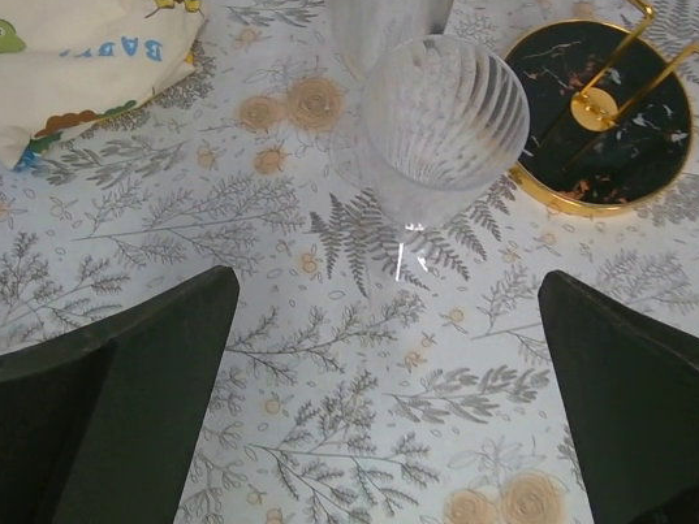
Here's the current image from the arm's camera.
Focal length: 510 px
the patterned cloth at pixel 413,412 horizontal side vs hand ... right
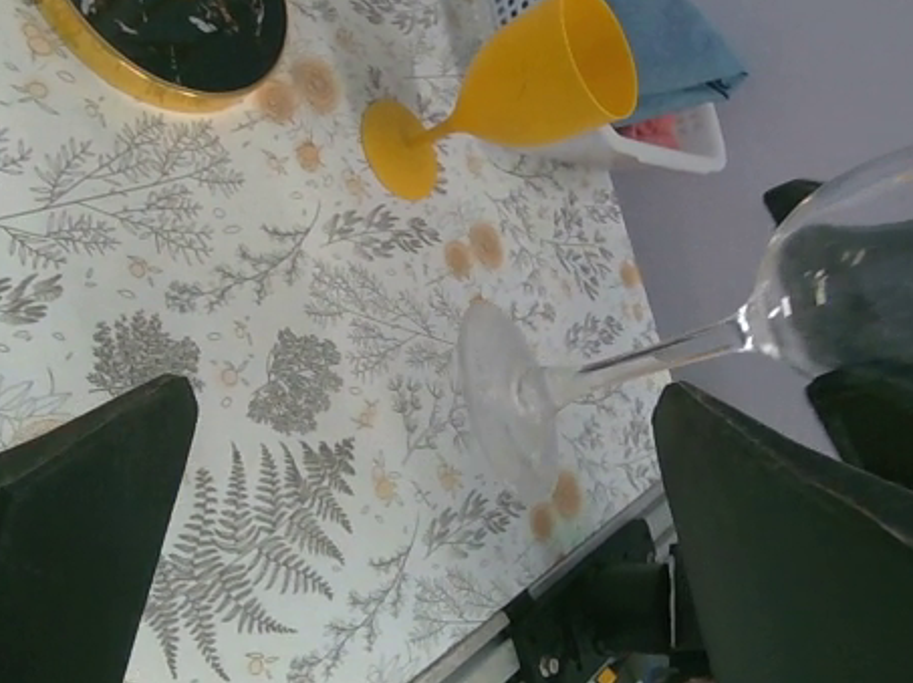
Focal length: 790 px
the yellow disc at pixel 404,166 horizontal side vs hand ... left
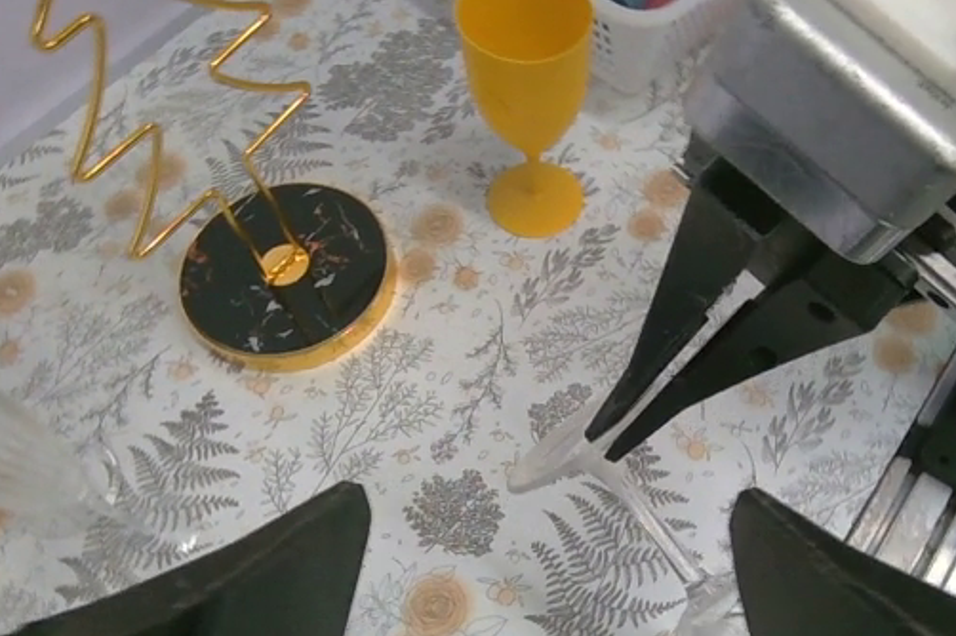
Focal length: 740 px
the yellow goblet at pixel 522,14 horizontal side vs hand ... left
